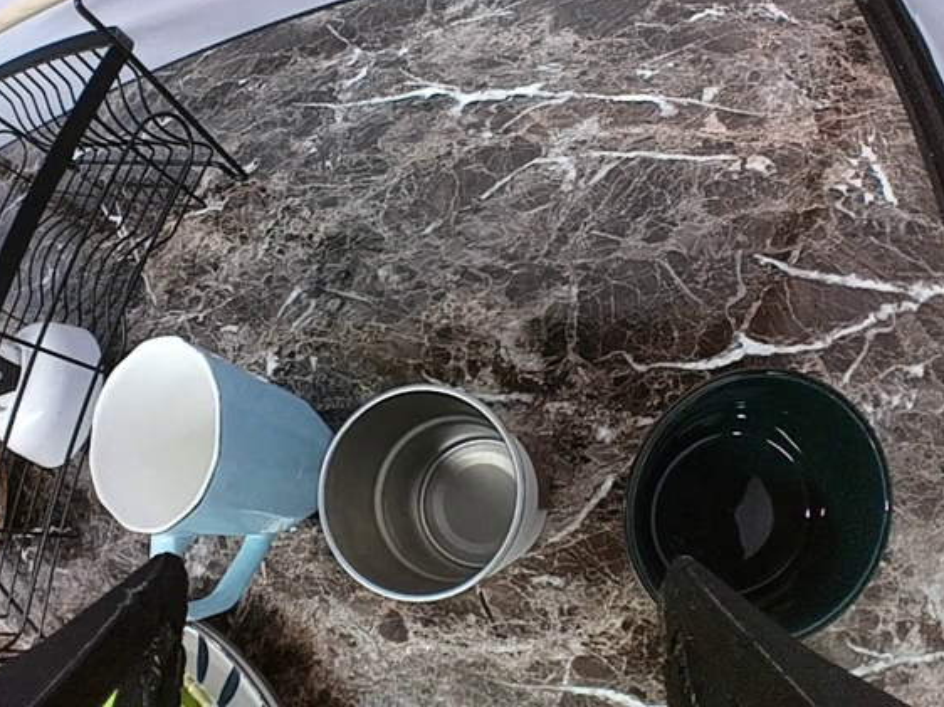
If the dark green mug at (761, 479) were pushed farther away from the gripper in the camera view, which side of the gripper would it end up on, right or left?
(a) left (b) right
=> (b)
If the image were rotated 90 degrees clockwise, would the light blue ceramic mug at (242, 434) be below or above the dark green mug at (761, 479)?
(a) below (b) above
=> (b)
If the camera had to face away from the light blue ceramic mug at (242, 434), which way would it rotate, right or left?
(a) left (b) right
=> (b)
